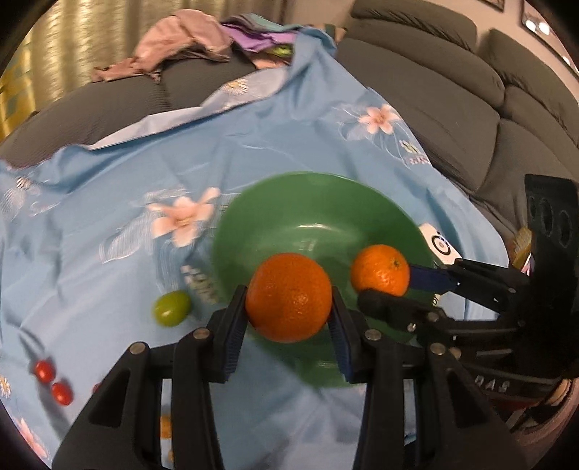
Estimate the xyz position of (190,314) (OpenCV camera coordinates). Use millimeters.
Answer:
(-103, 81, 202)

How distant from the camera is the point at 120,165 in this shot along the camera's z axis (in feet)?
1.152

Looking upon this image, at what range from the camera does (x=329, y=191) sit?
0.260m

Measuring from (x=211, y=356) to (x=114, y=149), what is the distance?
0.506m

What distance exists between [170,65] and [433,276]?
0.656 metres

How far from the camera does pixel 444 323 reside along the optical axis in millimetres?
84

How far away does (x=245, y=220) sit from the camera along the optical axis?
0.223 m

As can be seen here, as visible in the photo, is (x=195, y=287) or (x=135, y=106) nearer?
(x=195, y=287)

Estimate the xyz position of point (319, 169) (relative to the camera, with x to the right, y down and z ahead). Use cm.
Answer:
(5.5, -12.4, 39.5)

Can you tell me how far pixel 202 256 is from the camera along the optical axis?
0.223 m

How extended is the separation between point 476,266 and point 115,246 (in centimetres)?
37.2

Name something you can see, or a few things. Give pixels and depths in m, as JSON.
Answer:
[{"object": "blue sheet", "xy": [289, 144], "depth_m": 0.450}, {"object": "orange", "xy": [288, 297], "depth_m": 0.088}, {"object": "bowl", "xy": [274, 202], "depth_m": 0.246}]

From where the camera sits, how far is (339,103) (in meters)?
0.558

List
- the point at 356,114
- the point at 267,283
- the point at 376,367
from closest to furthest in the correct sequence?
1. the point at 376,367
2. the point at 267,283
3. the point at 356,114

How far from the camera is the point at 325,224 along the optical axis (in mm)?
282

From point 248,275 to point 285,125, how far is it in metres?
0.436

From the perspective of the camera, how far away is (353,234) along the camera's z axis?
27.6 centimetres

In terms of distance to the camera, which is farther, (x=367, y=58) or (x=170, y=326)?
(x=367, y=58)
